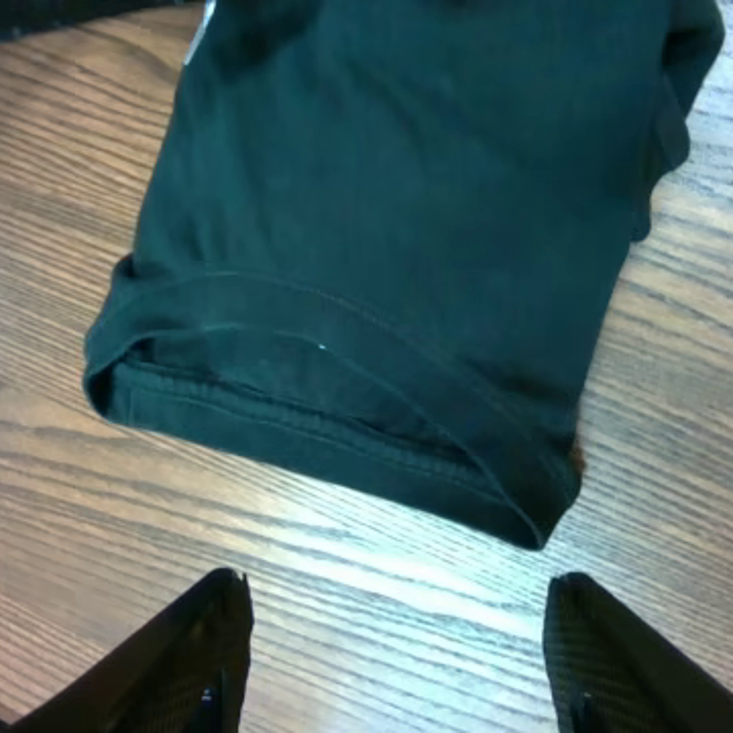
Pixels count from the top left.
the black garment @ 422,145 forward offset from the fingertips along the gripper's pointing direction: 141 millimeters
